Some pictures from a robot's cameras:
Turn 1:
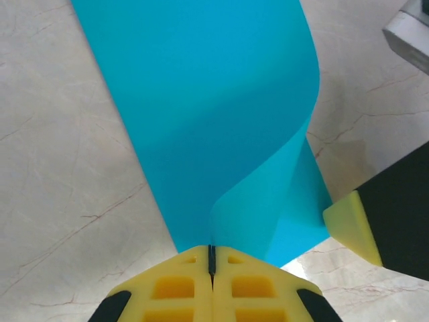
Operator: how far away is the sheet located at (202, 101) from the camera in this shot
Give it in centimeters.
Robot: I'd estimate 14.0 cm.
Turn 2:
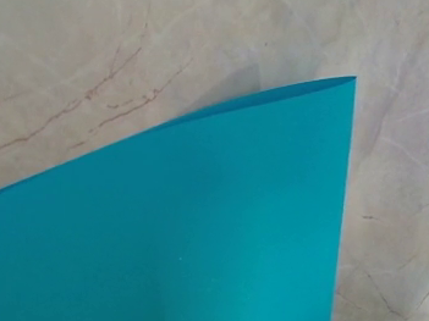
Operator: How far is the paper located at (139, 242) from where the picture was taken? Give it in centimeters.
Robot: Close to 7.6 cm.
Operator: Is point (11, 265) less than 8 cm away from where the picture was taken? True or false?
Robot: True.
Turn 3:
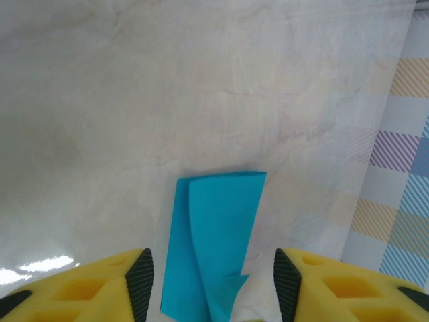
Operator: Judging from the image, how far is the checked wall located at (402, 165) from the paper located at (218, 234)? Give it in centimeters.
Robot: My estimate is 61.0 cm.
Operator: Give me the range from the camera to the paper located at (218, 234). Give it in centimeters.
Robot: The camera is 20.3 cm from the paper located at (218, 234).
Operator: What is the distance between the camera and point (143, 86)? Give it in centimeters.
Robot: About 12.7 cm from the camera.
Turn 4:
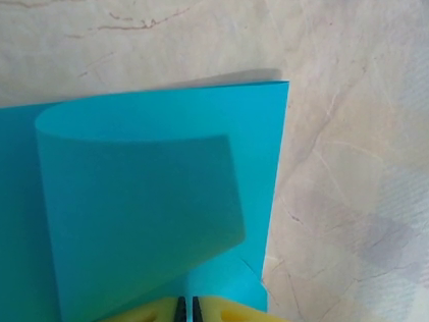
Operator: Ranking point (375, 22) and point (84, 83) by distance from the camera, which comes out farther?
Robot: Point (375, 22) is farther.
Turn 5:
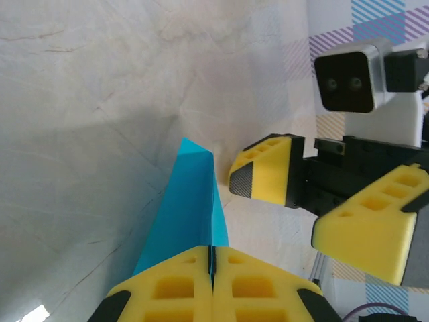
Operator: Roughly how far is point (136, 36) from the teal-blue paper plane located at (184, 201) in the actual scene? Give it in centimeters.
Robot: Roughly 8.5 cm.
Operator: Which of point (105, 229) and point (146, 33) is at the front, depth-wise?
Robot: Looks like point (105, 229).
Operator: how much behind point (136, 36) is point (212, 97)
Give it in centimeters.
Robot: It's 6.1 cm deeper.
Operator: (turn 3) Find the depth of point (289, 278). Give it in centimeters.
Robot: The camera is 7.6 cm from point (289, 278).
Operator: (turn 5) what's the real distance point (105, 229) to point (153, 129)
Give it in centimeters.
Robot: About 5.5 cm apart.
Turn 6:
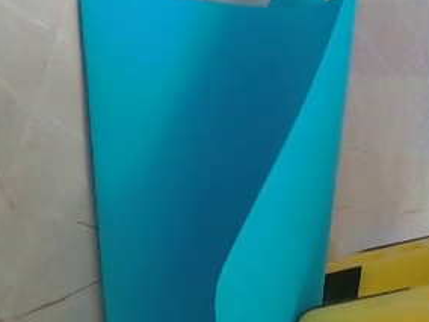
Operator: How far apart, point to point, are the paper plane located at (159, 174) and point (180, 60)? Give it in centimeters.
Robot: Roughly 2.0 cm.
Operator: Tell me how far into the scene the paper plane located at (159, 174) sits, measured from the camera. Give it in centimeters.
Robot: The camera is 10.0 cm from the paper plane located at (159, 174).
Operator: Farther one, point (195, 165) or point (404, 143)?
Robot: Probably point (404, 143).
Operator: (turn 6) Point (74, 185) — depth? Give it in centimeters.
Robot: Somewhere near 9.3 cm.
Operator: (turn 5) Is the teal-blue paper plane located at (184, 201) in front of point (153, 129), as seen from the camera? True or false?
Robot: True.
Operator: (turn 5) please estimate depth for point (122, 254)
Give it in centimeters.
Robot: Roughly 11.9 cm.
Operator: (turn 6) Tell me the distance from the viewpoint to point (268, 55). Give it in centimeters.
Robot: Depth: 11.0 cm.
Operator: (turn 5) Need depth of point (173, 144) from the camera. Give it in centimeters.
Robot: It's roughly 15.2 cm from the lens.
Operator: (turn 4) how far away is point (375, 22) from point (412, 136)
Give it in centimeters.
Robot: I'd say 7.7 cm.
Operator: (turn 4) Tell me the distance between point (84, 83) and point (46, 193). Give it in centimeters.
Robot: Roughly 1.8 cm in a straight line.
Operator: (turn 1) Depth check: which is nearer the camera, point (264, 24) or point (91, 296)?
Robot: Point (91, 296), I think.
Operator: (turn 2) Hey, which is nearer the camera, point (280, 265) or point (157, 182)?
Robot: Should be point (157, 182).
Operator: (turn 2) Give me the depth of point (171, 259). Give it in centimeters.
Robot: About 8.2 cm from the camera.
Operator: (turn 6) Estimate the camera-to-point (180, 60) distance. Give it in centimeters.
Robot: 10.4 cm or so.
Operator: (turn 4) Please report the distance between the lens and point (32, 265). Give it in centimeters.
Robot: Somewhere near 6.1 cm.
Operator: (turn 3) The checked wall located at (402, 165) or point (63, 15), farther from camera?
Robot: It's the checked wall located at (402, 165).
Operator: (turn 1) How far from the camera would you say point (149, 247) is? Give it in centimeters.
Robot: 13.0 cm or so.
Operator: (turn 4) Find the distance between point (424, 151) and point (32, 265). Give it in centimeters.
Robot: 19.4 cm
